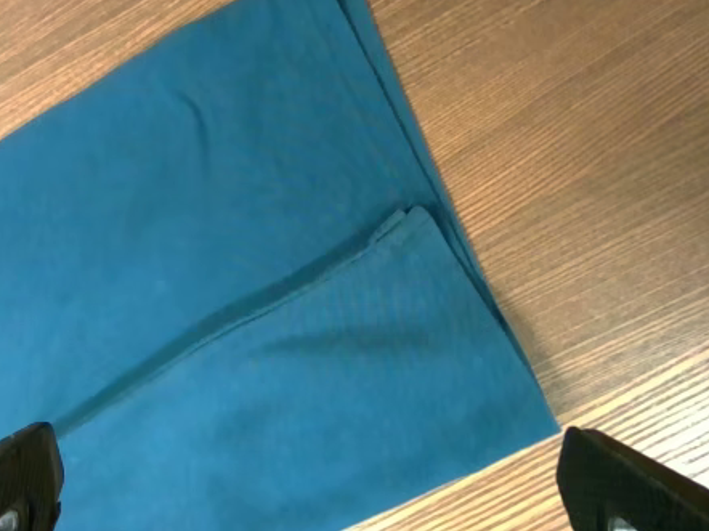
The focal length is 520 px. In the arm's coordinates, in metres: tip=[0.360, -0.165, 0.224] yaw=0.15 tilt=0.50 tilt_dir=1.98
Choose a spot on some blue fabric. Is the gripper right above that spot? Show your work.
Blue fabric: pixel (182, 283)
Going straight down, the gripper lands at: (373, 336)
Error right in the image ~ -0.128 m
Error up in the image ~ 0.032 m
Image right, in the arm's axes = (cos(yaw), sin(yaw)) = (cos(0.15), sin(0.15)) = (0.989, 0.149)
Image up, in the arm's axes = (-sin(yaw), cos(yaw)) = (-0.149, 0.989)
Move = error right * image right + error up * image up = -0.128 * (0.989, 0.149) + 0.032 * (-0.149, 0.989) = (-0.131, 0.013) m
New position = tip + move = (0.360, -0.165) + (-0.131, 0.013) = (0.229, -0.152) m
Length of the move = sqrt((-0.131)**2 + 0.013**2) = 0.132 m
Lined up (within 0.02 m)? 0.132 >= 0.02, so no
